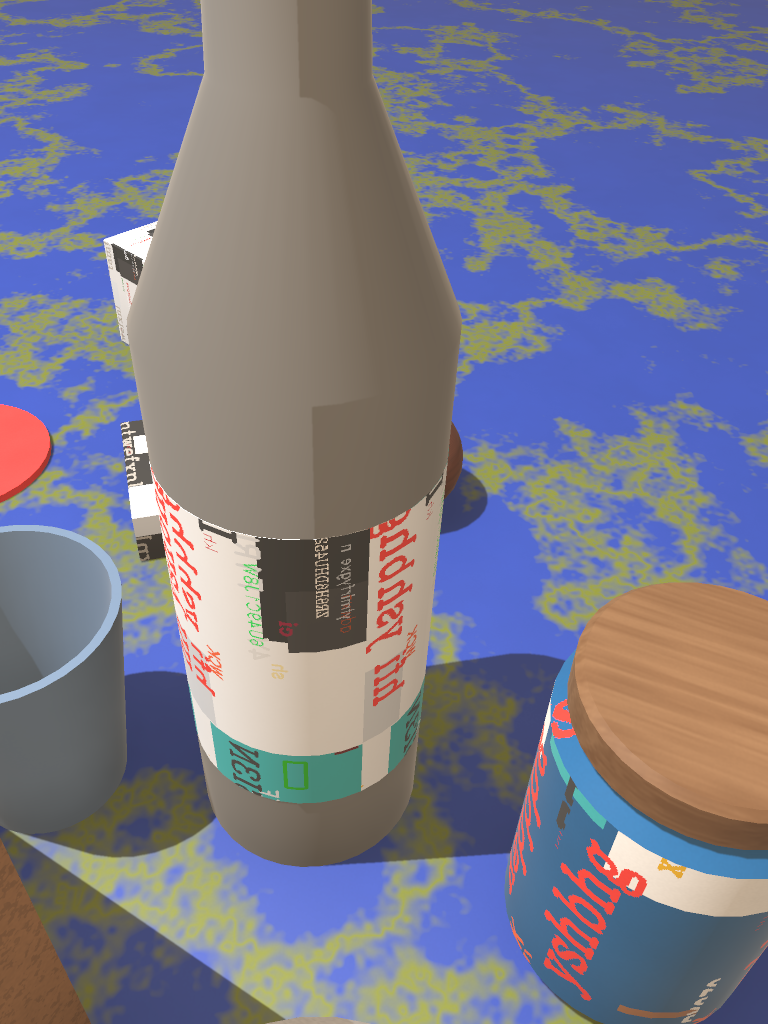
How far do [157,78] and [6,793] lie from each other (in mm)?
896

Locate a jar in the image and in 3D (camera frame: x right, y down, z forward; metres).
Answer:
(650,810), at (0.059, 0.066, 0.196)

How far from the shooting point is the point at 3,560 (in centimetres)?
29.5

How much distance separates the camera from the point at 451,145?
83.6cm

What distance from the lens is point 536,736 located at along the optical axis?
33.9 centimetres

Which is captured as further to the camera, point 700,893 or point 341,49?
point 700,893

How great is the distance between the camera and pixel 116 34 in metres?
1.096

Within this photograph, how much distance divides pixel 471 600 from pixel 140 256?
0.880 feet

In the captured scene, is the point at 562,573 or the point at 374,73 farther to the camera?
the point at 374,73

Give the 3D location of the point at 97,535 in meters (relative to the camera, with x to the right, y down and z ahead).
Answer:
(-0.135, 0.011, 0.414)

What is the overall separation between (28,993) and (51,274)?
1.809 feet

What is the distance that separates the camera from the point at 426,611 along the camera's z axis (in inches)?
9.72

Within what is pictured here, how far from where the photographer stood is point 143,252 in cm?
49.1

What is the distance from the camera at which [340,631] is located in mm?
220

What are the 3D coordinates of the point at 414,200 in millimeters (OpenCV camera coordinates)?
(6, -64, 181)

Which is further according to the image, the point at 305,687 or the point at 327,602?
the point at 305,687

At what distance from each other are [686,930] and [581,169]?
2.379 ft

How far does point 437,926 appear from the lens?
28.3 cm
